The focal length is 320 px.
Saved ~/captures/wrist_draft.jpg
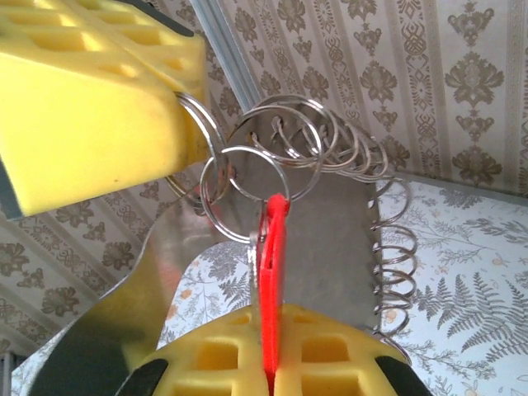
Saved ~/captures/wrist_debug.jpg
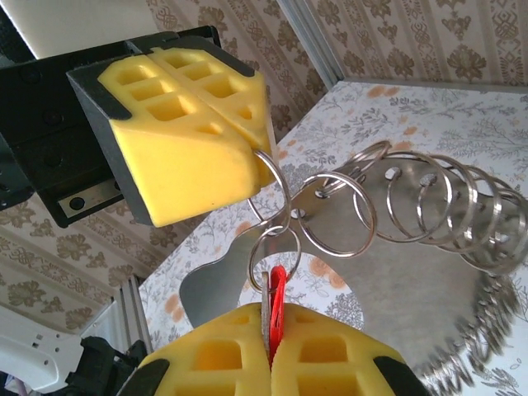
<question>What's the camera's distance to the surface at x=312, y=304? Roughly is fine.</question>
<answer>Around 18 inches.</answer>
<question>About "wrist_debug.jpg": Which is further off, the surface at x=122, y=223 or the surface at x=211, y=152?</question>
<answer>The surface at x=122, y=223.</answer>
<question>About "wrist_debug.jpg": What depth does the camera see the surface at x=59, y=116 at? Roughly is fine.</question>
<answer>Around 5 inches.</answer>
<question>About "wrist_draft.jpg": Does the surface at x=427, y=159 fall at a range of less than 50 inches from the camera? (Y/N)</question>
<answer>Y.</answer>
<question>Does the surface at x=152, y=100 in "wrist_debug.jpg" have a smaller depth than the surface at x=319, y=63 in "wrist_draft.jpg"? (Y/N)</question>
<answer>Y.</answer>
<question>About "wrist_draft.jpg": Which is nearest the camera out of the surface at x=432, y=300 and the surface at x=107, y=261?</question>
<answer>The surface at x=432, y=300.</answer>
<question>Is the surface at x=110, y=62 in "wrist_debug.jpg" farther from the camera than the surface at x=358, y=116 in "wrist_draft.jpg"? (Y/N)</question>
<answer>N.</answer>
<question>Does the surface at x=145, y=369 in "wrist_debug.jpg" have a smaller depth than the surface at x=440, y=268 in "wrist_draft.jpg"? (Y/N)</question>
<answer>Y.</answer>
